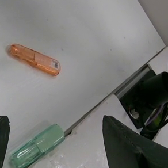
how far between pixel (144, 59) and the small orange stick at (34, 59)
1) 155 centimeters
2) 17 centimeters
3) 75 centimeters
4) 36 centimeters
Answer: 4
10 centimeters: is pixel (15, 56) farther than that from the camera?
1) No
2) Yes
Answer: 2
Does pixel (142, 15) or the small orange stick at (34, 59) sit farther from the camera?
1) pixel (142, 15)
2) the small orange stick at (34, 59)
Answer: 1
Camera distance of pixel (52, 134)?
1) 63 centimeters
2) 29 centimeters
Answer: 2
Which of these two is further from the camera: pixel (157, 113), pixel (109, 147)?
1) pixel (109, 147)
2) pixel (157, 113)
Answer: 2
